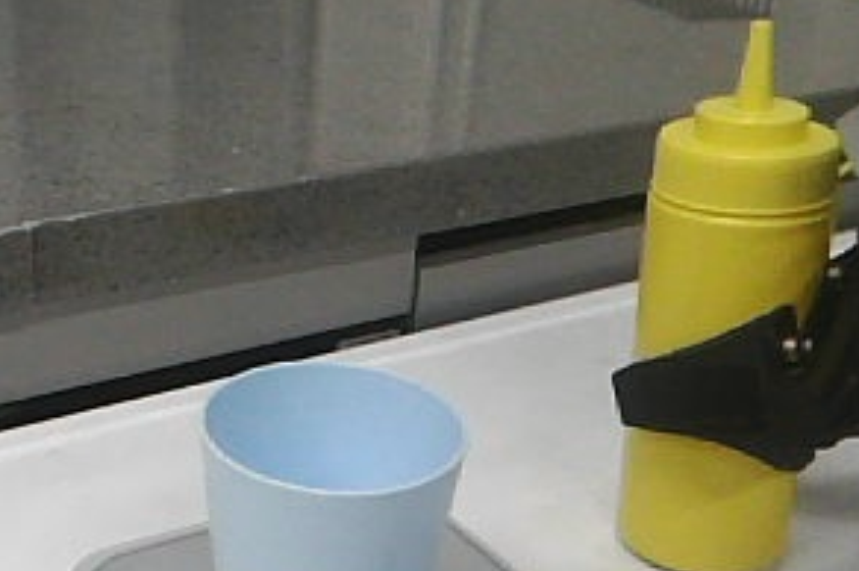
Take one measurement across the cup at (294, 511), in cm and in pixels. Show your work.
Actual size ≈ 6.6 cm
Opposite edges: (206, 489), (437, 547)
Size in pixels = √((437 − 206)² + (547 − 489)²) = 238 px
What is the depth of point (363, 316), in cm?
74.0
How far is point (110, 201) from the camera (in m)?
0.62
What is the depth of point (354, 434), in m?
0.45
